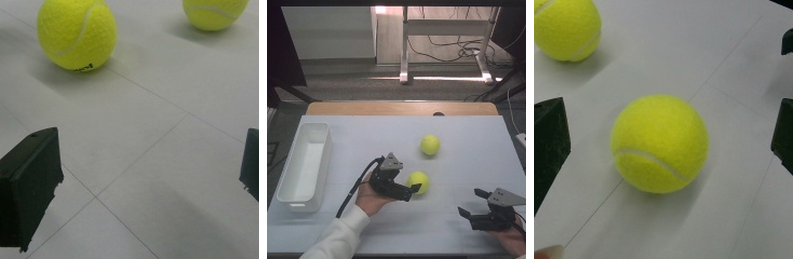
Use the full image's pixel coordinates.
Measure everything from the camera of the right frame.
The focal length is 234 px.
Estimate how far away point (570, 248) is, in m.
0.144
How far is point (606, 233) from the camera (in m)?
0.152
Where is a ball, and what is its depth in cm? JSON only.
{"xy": [660, 144], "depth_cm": 13.0}
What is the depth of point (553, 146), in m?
0.084
